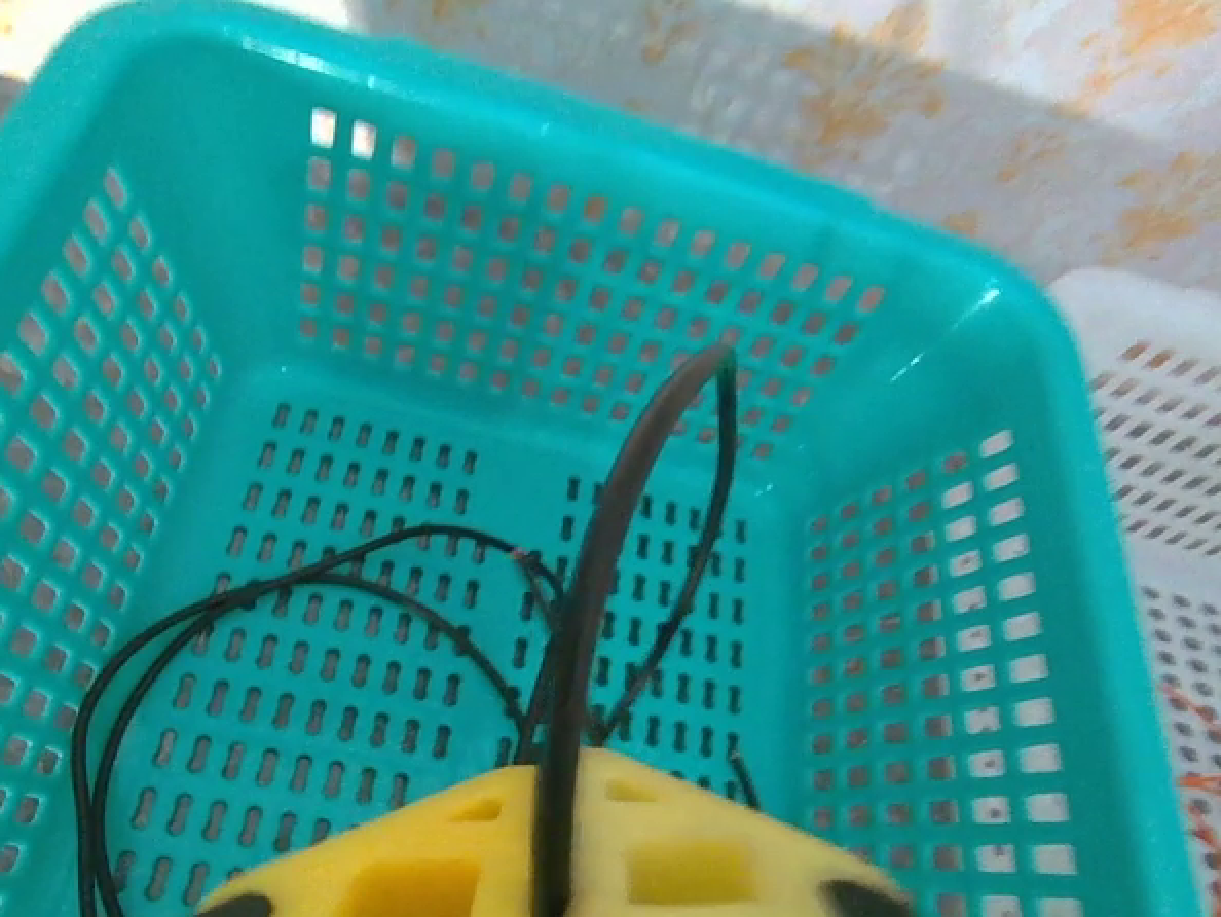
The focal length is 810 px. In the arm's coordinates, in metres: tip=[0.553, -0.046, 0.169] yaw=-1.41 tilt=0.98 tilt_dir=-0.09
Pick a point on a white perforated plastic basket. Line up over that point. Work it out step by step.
White perforated plastic basket: pixel (1150, 334)
Where the gripper would land: (388, 862)
Error right in the picture ≈ 0.216 m
Error up in the picture ≈ 0.153 m
Picture right, in the arm's axes = (cos(yaw), sin(yaw)) = (cos(-1.41), sin(-1.41)) = (0.160, -0.987)
Picture up, in the arm's axes = (-sin(yaw), cos(yaw)) = (0.987, 0.160)
Move = error right · picture right + error up · picture up = 0.216 · (0.160, -0.987) + 0.153 · (0.987, 0.160) = (0.186, -0.189) m
New position = tip + move = (0.553, -0.046) + (0.186, -0.189) = (0.739, -0.235) m
Distance to move = √(0.186² + (-0.189)²) = 0.265 m
Lined up already (within 0.02 m)? 0.265 ≥ 0.02, so no
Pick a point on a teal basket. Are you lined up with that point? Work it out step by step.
Teal basket: pixel (278, 288)
Where the gripper would land: (388, 862)
Error right in the picture ≈ -0.052 m
Error up in the picture ≈ 0.155 m
Picture right, in the arm's axes = (cos(yaw), sin(yaw)) = (cos(-1.41), sin(-1.41)) = (0.160, -0.987)
Picture up, in the arm's axes = (-sin(yaw), cos(yaw)) = (0.987, 0.160)
Move = error right · picture right + error up · picture up = -0.052 · (0.160, -0.987) + 0.155 · (0.987, 0.160) = (0.145, 0.076) m
New position = tip + move = (0.553, -0.046) + (0.145, 0.076) = (0.698, 0.030) m
Distance to move = √(0.145² + 0.076²) = 0.164 m
Lined up (within 0.02 m)? 0.164 ≥ 0.02, so no
